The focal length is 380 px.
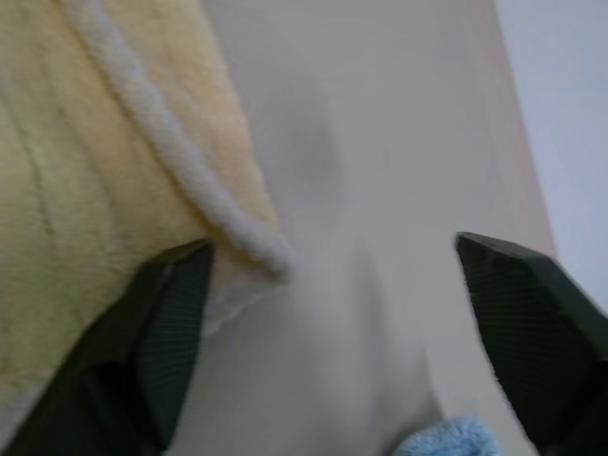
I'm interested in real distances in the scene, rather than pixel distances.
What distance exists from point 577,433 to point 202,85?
0.12m

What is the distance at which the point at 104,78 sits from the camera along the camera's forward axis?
0.295 ft

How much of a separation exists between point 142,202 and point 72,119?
0.02m

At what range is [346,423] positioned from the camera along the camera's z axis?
139 mm

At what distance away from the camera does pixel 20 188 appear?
0.08m

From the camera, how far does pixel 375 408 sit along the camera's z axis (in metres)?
0.15

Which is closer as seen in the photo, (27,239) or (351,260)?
(27,239)

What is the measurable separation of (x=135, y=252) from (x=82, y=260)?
1.1cm

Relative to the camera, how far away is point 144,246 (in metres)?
0.09

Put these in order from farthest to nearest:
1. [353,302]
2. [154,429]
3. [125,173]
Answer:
[353,302]
[125,173]
[154,429]

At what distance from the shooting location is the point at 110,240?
86mm

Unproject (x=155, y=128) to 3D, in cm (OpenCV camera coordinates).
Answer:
(-3.6, -2.5, 9.4)

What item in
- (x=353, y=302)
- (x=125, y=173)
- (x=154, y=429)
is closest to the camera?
(x=154, y=429)

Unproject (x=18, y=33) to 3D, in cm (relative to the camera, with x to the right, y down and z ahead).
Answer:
(-6.0, -4.2, 8.0)

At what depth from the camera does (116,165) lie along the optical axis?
0.09 metres

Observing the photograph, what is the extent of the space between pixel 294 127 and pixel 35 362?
0.11 meters

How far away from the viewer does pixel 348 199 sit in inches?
6.44

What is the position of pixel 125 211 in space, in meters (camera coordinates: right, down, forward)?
(-0.041, -0.004, 0.089)

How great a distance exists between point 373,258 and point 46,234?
128mm

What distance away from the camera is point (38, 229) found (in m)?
0.08

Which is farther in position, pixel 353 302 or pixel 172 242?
pixel 353 302

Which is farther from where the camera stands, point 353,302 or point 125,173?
point 353,302

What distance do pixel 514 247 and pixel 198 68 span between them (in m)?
0.10
